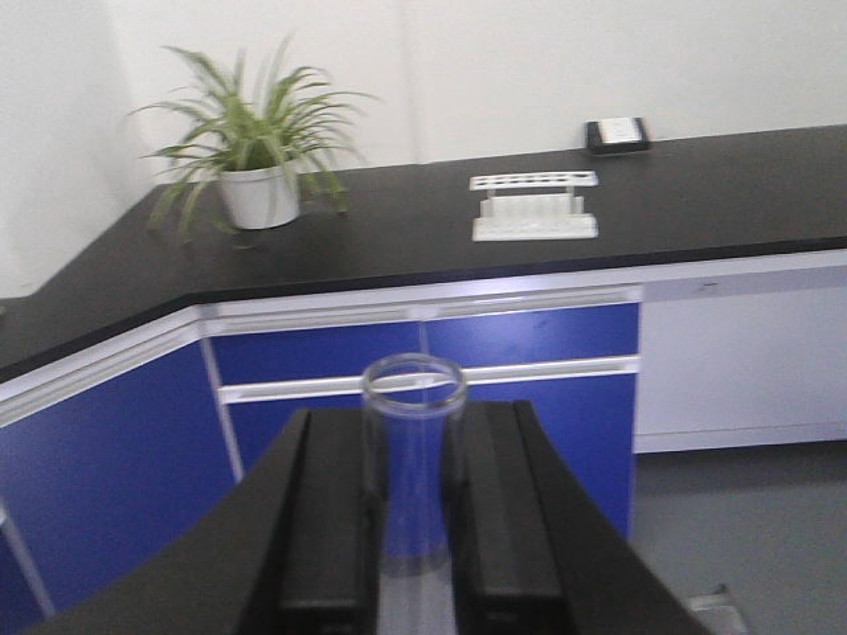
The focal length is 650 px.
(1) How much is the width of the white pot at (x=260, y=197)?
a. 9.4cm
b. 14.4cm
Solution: b
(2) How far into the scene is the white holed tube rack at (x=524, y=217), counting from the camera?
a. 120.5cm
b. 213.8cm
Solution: a
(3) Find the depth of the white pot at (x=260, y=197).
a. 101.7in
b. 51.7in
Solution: b
